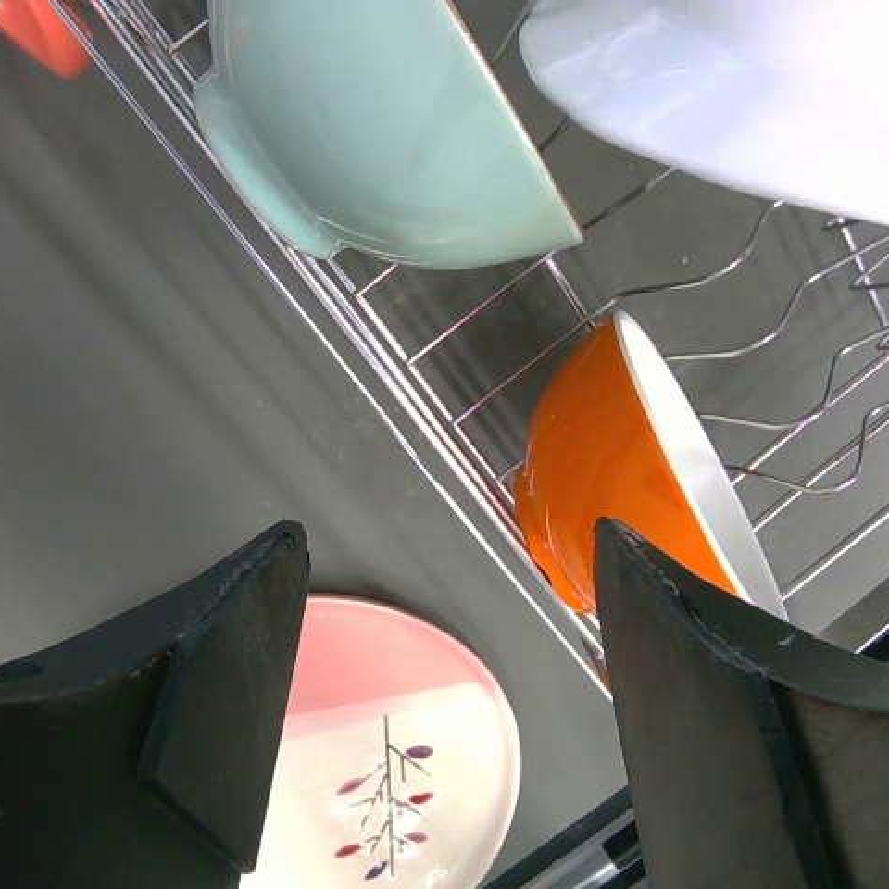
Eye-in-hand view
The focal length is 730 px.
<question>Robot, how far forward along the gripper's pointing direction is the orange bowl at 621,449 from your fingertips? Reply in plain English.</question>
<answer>3.6 centimetres forward.</answer>
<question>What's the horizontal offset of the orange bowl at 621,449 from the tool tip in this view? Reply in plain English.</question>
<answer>It's 4.4 centimetres to the right.</answer>
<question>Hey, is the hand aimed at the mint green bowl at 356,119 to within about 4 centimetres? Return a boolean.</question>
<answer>False</answer>
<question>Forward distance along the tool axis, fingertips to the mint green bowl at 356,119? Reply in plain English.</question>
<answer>About 5.3 centimetres.</answer>
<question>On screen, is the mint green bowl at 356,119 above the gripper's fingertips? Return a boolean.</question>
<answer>True.</answer>
